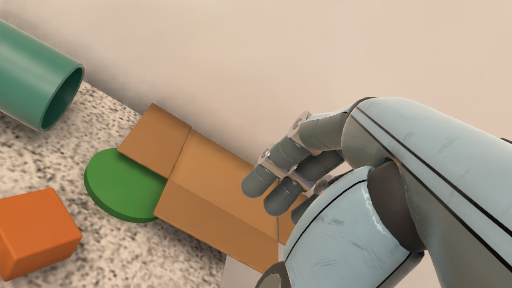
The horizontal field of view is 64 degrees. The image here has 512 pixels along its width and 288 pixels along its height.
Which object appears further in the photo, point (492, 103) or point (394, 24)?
point (492, 103)

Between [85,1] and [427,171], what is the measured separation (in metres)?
0.48

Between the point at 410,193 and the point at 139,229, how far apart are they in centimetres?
32.6

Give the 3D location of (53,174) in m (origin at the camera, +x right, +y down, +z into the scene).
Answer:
(-0.182, 0.027, 0.368)

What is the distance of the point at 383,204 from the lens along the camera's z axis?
0.10m

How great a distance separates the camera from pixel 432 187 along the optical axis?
0.285 ft

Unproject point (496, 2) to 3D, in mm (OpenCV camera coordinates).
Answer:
(251, -148, 427)

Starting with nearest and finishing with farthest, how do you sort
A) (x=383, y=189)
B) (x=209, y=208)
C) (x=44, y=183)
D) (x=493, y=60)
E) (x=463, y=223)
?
1. (x=463, y=223)
2. (x=383, y=189)
3. (x=44, y=183)
4. (x=209, y=208)
5. (x=493, y=60)

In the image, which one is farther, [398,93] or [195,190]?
[398,93]

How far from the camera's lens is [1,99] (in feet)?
1.15

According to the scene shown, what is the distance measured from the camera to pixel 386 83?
0.48m

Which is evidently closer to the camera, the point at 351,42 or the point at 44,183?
the point at 44,183

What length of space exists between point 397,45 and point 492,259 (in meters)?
0.43

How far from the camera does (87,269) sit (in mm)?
322

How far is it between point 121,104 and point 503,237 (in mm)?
482

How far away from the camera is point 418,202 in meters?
0.09

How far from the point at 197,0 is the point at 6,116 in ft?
0.75

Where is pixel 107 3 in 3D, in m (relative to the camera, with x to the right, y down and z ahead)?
(-0.170, -0.161, 0.468)

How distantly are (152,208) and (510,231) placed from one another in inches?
14.30

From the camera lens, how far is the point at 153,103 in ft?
1.73

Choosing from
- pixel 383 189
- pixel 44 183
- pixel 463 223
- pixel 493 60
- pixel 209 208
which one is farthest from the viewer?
pixel 493 60

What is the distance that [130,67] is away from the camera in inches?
19.95

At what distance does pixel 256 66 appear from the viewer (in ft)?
1.61
